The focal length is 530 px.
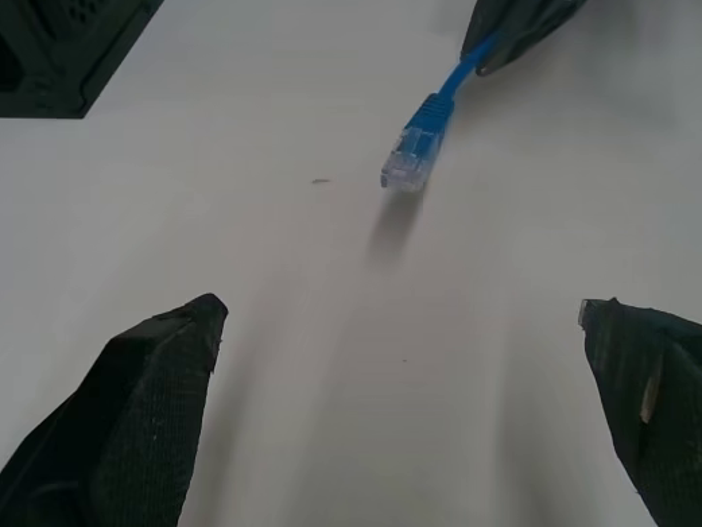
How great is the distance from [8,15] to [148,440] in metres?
0.216

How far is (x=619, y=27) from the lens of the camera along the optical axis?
0.249m

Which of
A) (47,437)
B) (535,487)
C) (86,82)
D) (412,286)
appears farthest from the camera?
(86,82)

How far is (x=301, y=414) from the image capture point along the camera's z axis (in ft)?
0.500

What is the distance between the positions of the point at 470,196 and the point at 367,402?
8.8cm

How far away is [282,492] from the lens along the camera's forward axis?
0.457ft

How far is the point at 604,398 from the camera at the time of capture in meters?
0.091

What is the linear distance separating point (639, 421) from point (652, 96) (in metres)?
0.187

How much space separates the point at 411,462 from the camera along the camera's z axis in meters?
0.142

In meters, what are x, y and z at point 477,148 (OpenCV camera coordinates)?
(0.050, -0.045, 0.209)

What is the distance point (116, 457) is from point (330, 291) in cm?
11.9

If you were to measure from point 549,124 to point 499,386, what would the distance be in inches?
4.55

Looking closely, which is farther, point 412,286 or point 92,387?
point 412,286

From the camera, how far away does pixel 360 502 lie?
13.7 cm

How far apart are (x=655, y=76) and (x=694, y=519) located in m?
0.215

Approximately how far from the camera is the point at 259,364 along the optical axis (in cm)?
16.3

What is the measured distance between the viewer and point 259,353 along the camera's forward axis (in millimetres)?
165

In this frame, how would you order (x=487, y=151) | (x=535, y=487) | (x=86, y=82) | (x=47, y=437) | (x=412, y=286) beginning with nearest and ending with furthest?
(x=47, y=437), (x=535, y=487), (x=412, y=286), (x=487, y=151), (x=86, y=82)

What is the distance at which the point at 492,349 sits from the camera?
159 mm

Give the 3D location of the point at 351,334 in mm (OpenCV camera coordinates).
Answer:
(0, 22, 167)

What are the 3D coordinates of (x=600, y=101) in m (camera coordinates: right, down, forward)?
(0.103, -0.067, 0.219)

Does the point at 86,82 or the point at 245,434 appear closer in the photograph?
the point at 245,434
